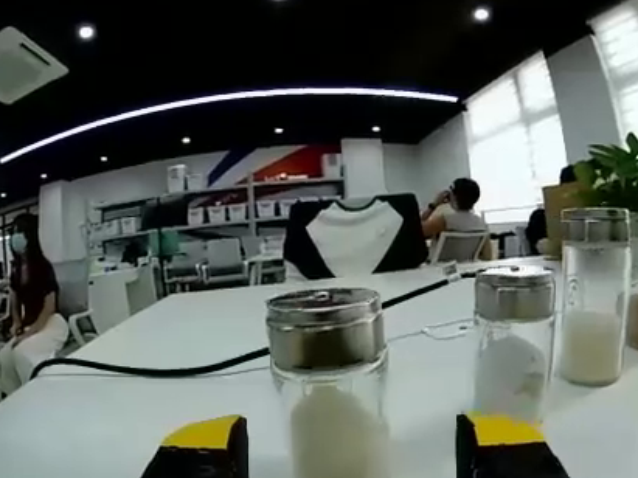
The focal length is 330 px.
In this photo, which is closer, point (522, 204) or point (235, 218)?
point (522, 204)

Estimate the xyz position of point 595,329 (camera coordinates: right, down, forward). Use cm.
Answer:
(17.5, 5.3, 14.6)

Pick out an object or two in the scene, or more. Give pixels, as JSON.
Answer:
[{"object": "black cable", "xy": [197, 371]}]

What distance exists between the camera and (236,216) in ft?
15.574

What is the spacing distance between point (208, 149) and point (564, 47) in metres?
5.002

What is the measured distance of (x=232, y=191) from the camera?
4.856 meters

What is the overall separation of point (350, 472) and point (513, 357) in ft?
0.299

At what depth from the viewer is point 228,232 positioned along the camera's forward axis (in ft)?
15.633

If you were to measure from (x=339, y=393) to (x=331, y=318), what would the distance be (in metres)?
0.026

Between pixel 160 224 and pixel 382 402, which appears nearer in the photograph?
pixel 382 402

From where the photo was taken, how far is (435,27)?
2.650m

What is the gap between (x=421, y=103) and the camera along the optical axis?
461.2 centimetres

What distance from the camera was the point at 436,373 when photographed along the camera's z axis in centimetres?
22.5

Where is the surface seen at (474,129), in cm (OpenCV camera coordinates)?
(194.5, -146.5, 370.0)

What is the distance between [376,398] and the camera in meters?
0.105

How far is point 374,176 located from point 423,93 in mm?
1795

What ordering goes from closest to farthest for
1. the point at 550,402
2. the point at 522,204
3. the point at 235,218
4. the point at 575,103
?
the point at 550,402, the point at 575,103, the point at 522,204, the point at 235,218

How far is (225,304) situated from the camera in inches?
24.21
